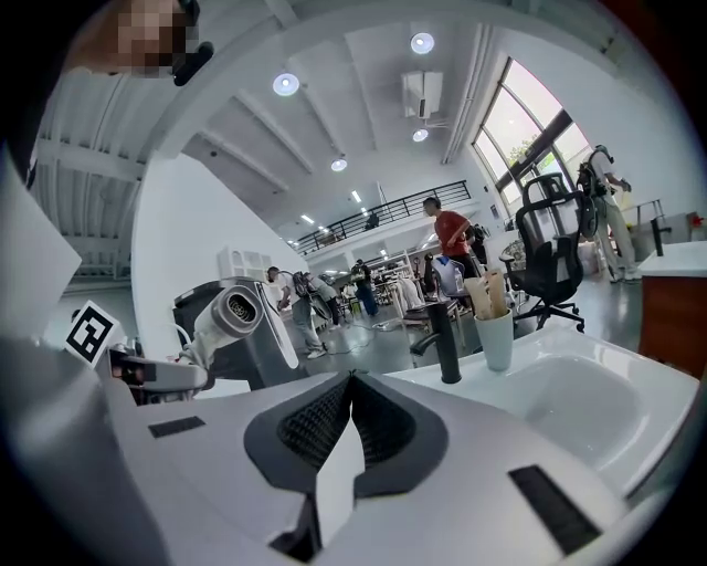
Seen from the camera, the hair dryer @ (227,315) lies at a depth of 0.17 metres.
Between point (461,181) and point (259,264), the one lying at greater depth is point (461,181).
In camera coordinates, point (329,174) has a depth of 5.43 metres.
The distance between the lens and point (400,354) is 1.64 metres.
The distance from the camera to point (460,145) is 4.37 metres.
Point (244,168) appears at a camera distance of 3.99 metres.
